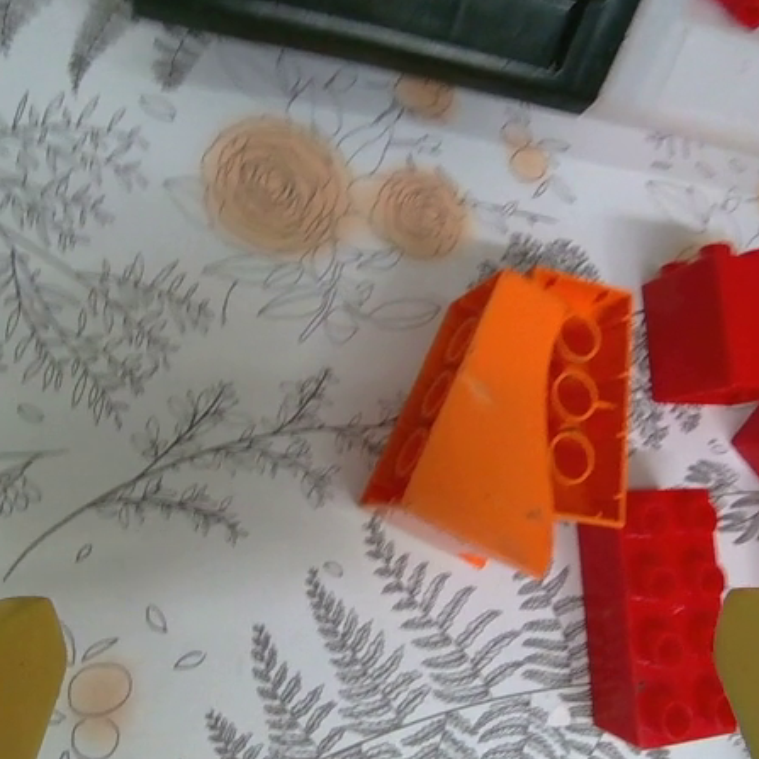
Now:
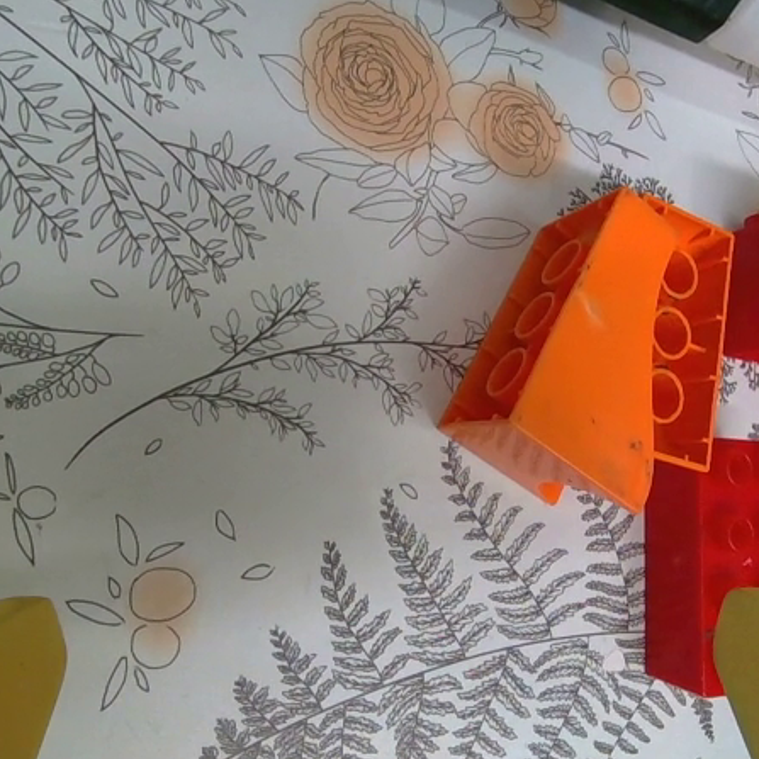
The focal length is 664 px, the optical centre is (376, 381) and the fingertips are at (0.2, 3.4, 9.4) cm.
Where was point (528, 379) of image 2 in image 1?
[418, 463]
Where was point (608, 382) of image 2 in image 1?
[500, 457]
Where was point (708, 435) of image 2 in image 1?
[621, 491]
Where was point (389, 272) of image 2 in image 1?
[301, 364]
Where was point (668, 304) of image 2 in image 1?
[570, 368]
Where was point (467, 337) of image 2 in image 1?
[383, 416]
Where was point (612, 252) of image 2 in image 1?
[494, 334]
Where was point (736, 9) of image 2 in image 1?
[603, 87]
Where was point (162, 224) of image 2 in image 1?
[81, 348]
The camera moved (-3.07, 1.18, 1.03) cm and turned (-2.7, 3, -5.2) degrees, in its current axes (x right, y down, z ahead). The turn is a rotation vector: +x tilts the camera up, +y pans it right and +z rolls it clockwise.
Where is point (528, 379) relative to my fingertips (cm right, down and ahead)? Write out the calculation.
In image 1: (418, 463)
Lens distortion: small
Without the rotation = (418, 463) rotated by (2.7, -3, 5.2) degrees = (377, 433)
Disparity in x = 377 - 528 = -151 px
Pixels from centre = 377 - 376 = 1 px
Depth = (focal length · move right - pixels from centre · move ahead) / disparity = (664 · (-3.07) - 1 · 1.03) / (-151) = (-2038.48 - 1.03) / (-151) = -2039.51 / (-151) = 13.5 cm
Right of the camera = (x - centre x) · depth / focal length = (528 - 376) · 13.5 / 664 = 3.1 cm
Down from the camera = (y - centre y) · depth / focal length = (379 - 381) · 13.5 / 664 = 0.0 cm
Offset = (right, down, depth) - fingertips = (3.1, 0.0, 13.5) - (0.2, 3.4, 9.4) = (2.9, -3.4, 4.1) cm
Would closing now pinch that exact spot? no
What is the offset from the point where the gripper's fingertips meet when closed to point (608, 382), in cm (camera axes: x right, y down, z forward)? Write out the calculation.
In image 1: (500, 457)
Lens distortion: small
Without the rotation = (500, 457) rotated by (2.7, -3, 5.2) degrees = (458, 434)
Disparity in x = 458 - 608 = -150 px
Pixels from centre = 458 - 376 = 82 px
Depth = (focal length · move right - pixels from centre · move ahead) / disparity = (664 · (-3.07) - 82 · 1.03) / (-150) = (-2038.48 - 84.46) / (-150) = -2122.94 / (-150) = 14.2 cm
Right of the camera = (x - centre x) · depth / focal length = (608 - 376) · 14.2 / 664 = 5.0 cm
Down from the camera = (y - centre y) · depth / focal length = (382 - 381) · 14.2 / 664 = 0.0 cm
Offset = (right, down, depth) - fingertips = (5.0, 0.0, 14.2) - (0.2, 3.4, 9.4) = (4.8, -3.4, 4.8) cm
Would closing now pinch that exact spot? no
